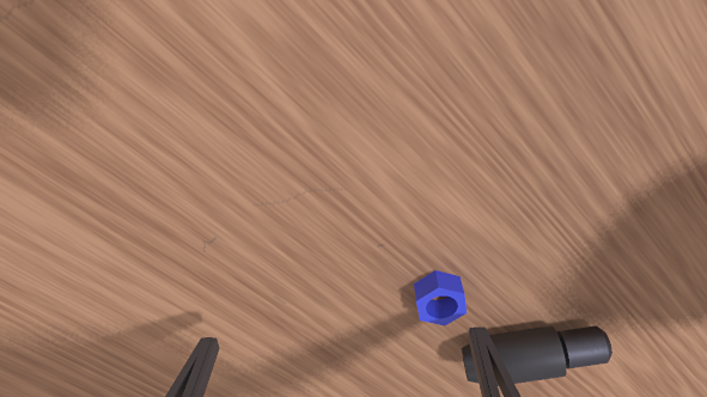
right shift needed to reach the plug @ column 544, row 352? yes
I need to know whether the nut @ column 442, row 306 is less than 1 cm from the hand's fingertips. no
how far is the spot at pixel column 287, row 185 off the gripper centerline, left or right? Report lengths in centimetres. left: 1.2 cm
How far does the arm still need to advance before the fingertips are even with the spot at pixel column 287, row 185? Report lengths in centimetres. ~1.2 cm
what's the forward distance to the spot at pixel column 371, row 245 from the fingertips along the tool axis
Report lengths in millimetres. ~13 mm
